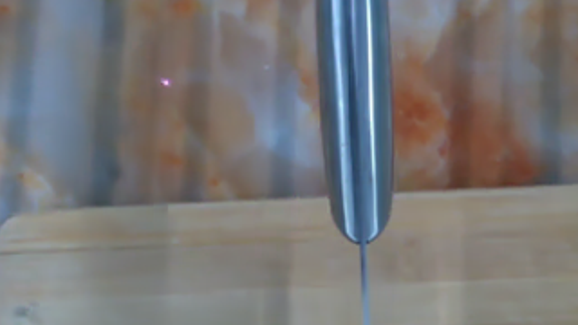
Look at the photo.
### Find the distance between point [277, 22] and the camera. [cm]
Roughly 38.3 centimetres

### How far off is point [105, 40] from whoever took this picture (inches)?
Roughly 15.4 inches

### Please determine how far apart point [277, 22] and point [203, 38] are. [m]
Roughly 0.035 metres

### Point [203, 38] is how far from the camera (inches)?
Roughly 15.2 inches

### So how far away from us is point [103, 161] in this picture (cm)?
Roughly 38.1 centimetres

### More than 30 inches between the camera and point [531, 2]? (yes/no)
No

